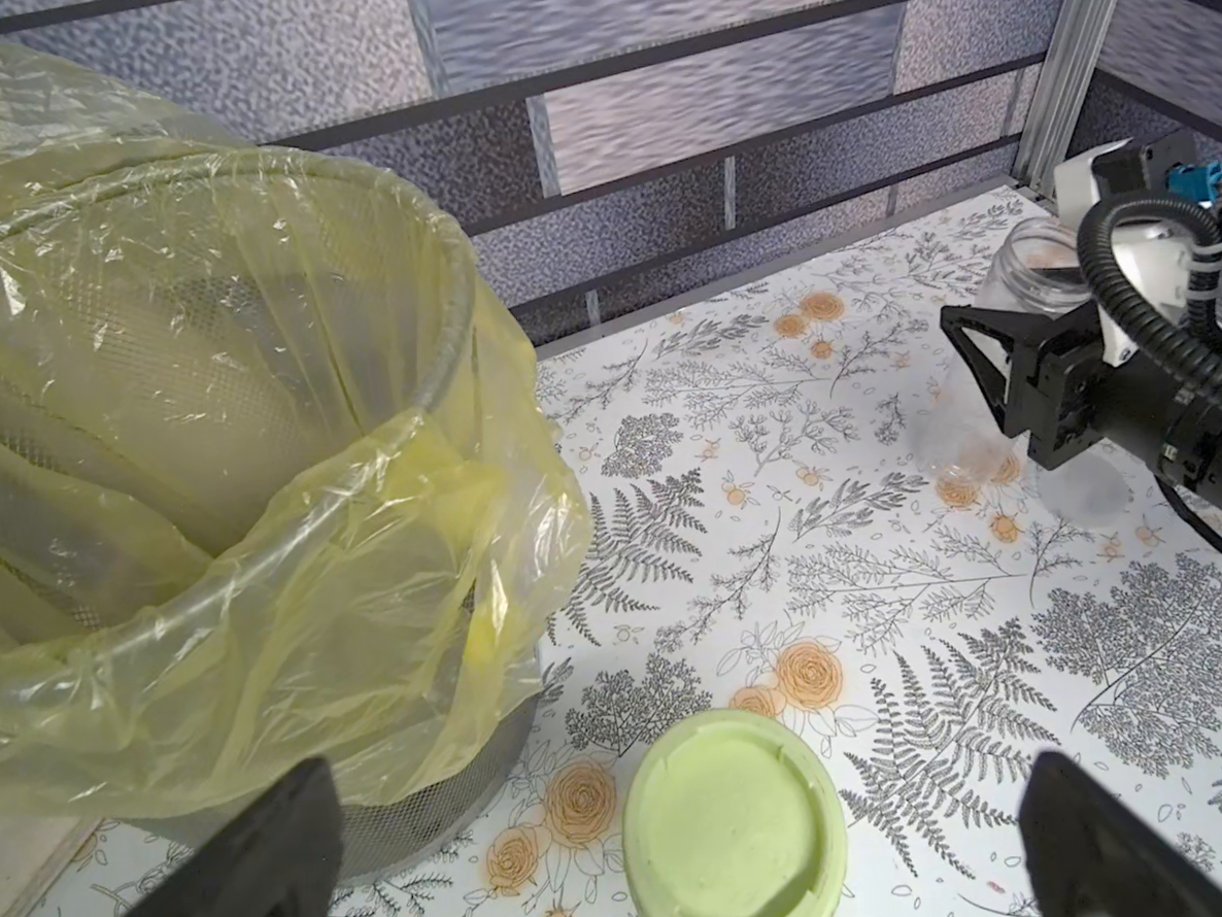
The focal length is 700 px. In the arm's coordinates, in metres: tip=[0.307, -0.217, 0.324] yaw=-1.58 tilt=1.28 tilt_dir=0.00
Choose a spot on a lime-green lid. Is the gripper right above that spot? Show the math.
Lime-green lid: at (734, 825)
Spot straight below the gripper: below the picture
Error right in the picture ≈ 0.015 m
Error up in the picture ≈ 0.046 m
Picture right, in the arm's axes = (cos(yaw), sin(yaw)) = (cos(-1.58), sin(-1.58)) = (-0.009, -1.000)
Picture up, in the arm's axes = (-sin(yaw), cos(yaw)) = (1.000, -0.009)
Move = error right · picture right + error up · picture up = 0.015 · (-0.009, -1.000) + 0.046 · (1.000, -0.009) = (0.046, -0.015) m
New position = tip + move = (0.307, -0.217) + (0.046, -0.015) = (0.353, -0.232) m
Distance to move = √(0.046² + (-0.015)²) = 0.048 m
Lined up (within 0.02 m)? 0.048 ≥ 0.02, so no
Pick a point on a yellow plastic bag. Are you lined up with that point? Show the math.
Yellow plastic bag: at (129, 512)
Spot straight below the gripper: below the picture
Error right in the picture ≈ -0.253 m
Error up in the picture ≈ 0.162 m
Picture right, in the arm's axes = (cos(yaw), sin(yaw)) = (cos(-1.58), sin(-1.58)) = (-0.009, -1.000)
Picture up, in the arm's axes = (-sin(yaw), cos(yaw)) = (1.000, -0.009)
Move = error right · picture right + error up · picture up = -0.253 · (-0.009, -1.000) + 0.162 · (1.000, -0.009) = (0.164, 0.252) m
New position = tip + move = (0.307, -0.217) + (0.164, 0.252) = (0.471, 0.035) m
Distance to move = √(0.164² + 0.252²) = 0.301 m
Lined up (within 0.02 m)? 0.301 ≥ 0.02, so no
